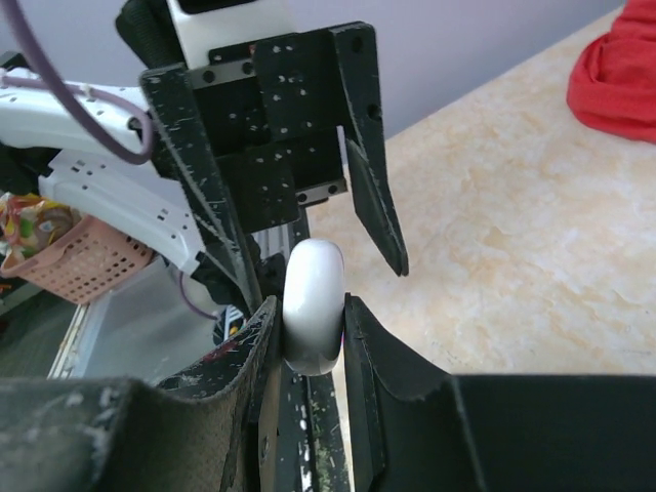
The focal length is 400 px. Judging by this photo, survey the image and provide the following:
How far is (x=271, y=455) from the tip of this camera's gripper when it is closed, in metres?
0.060

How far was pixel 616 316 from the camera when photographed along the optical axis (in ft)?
1.192

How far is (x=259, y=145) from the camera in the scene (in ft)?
0.728

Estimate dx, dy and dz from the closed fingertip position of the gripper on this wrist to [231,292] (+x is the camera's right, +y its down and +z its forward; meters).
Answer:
(-0.123, 0.037, 0.378)

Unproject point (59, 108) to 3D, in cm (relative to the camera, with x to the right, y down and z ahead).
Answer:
(-23.9, -12.6, 35.4)

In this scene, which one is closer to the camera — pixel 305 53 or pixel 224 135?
pixel 305 53

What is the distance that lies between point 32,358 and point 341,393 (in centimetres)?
311.7

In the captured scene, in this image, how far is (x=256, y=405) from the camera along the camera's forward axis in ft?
0.249

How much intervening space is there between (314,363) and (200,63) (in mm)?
158

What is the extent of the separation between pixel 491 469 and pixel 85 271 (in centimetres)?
99.6

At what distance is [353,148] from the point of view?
0.667 ft

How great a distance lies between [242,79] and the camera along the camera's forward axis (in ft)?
0.669

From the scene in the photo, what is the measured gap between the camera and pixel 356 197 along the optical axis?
226 mm

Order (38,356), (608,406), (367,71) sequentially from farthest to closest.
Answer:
(38,356) → (367,71) → (608,406)

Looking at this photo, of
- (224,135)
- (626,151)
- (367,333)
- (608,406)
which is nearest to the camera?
(608,406)

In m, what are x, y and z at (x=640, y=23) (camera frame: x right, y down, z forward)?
(0.379, -0.274, 0.483)

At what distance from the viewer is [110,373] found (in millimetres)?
718

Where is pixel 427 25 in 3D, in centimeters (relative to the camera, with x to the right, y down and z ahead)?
(16.8, -37.7, 66.9)

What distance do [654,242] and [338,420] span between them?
1.208ft

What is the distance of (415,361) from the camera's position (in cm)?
8.7

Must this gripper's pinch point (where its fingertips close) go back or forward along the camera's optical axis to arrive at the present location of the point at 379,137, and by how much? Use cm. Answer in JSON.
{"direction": "forward", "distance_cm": 4.8}

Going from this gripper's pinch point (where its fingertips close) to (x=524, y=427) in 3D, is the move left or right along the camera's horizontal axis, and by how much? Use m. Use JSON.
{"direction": "right", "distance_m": 0.019}

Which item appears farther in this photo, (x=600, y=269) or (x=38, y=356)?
(x=38, y=356)

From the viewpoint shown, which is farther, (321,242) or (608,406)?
(321,242)

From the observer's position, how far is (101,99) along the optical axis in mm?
339

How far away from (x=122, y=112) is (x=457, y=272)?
0.386 metres

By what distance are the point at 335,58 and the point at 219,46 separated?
0.187 feet
